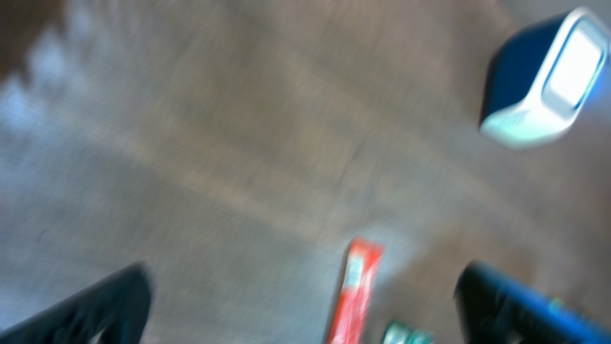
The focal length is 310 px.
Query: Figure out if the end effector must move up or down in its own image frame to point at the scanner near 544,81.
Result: up
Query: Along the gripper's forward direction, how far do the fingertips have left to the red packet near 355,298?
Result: 12.6 cm
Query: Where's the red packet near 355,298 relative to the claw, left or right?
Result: right
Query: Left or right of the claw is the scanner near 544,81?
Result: right
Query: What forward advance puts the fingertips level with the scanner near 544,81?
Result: 25.7 cm
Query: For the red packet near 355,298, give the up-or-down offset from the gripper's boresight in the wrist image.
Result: down by 14.8 cm
